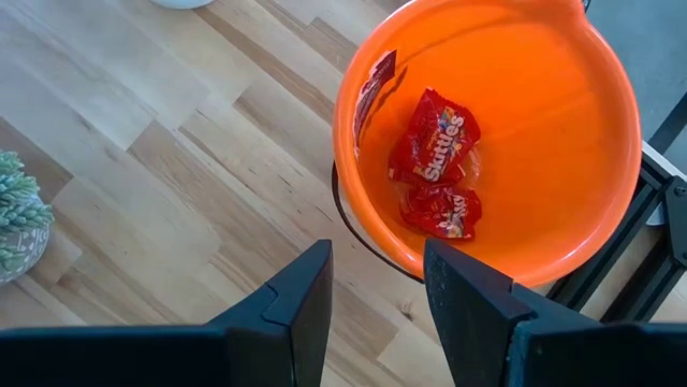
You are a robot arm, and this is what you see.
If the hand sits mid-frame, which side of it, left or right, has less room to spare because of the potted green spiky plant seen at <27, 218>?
Left
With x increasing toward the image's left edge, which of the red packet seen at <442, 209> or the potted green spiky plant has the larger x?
The potted green spiky plant
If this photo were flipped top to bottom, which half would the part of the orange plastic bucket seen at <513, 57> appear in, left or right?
Right
